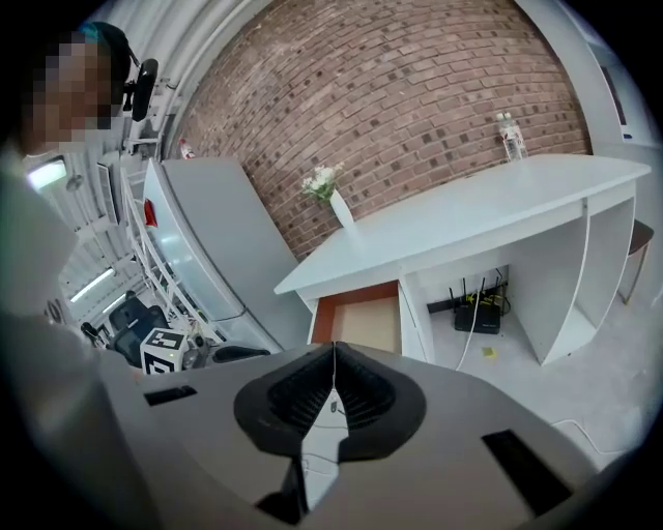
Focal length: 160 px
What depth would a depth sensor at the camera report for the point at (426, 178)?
64.6 cm

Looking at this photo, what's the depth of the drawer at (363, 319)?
50.7 cm

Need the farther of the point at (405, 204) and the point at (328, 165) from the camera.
The point at (328, 165)

